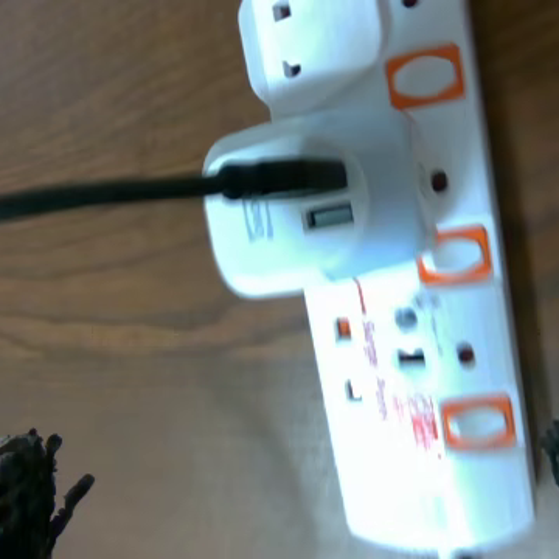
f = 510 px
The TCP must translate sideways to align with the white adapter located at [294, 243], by 0.3 centimetres to the right.
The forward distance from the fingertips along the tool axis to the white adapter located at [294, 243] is 6.5 centimetres.
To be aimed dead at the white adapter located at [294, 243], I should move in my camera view up.
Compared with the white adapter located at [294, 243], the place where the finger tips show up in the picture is lower.
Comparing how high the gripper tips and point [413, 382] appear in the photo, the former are lower.
